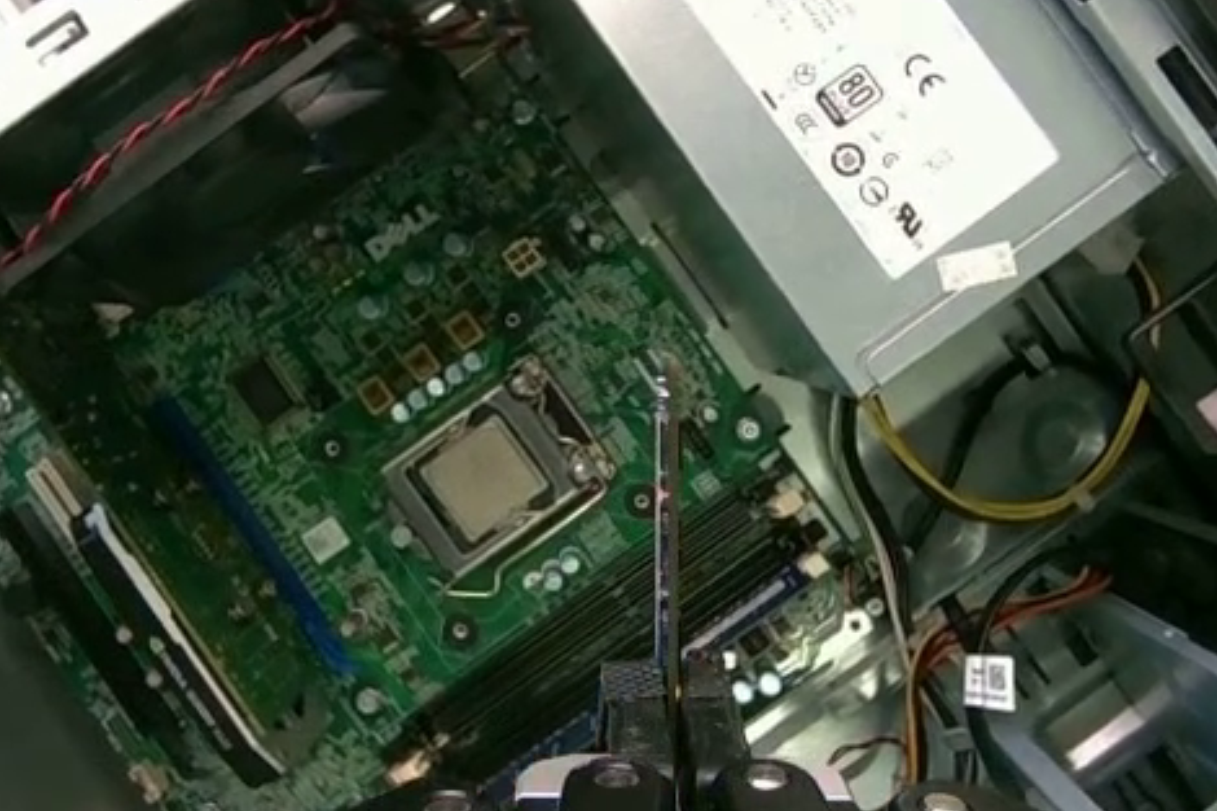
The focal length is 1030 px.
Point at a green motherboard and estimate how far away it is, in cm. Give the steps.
Pixel: (366, 459)
Edges: (35, 619), (671, 289)
Size in the image = √((671 - 35)² + (619 - 289)²) = 717 px
Physical size ≈ 24.3 cm
Distance from the camera = focal length × physical size / size in the image = 1030 × 24.3 / 717 = 34.9 cm
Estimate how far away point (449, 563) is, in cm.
34.0
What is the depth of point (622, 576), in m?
0.340
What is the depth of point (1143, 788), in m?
0.346
